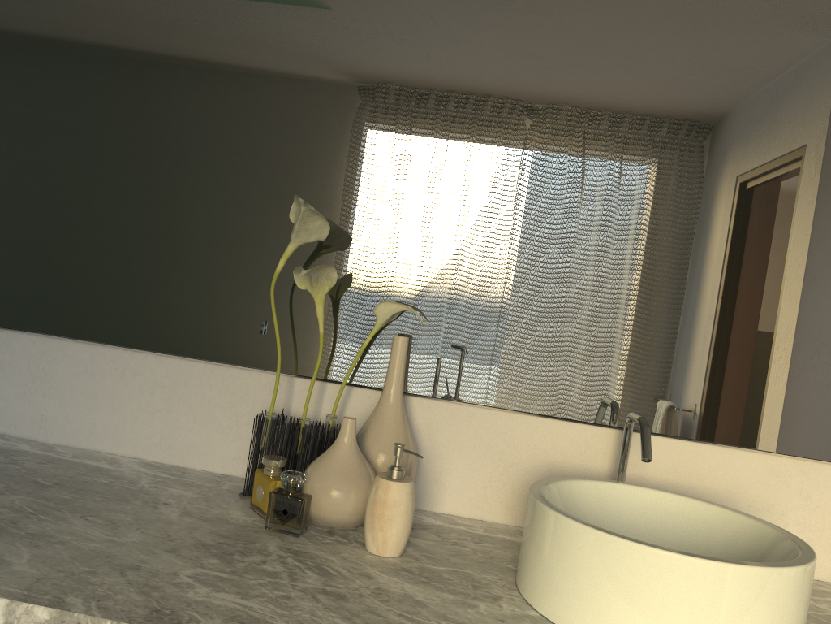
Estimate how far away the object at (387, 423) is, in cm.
116.2
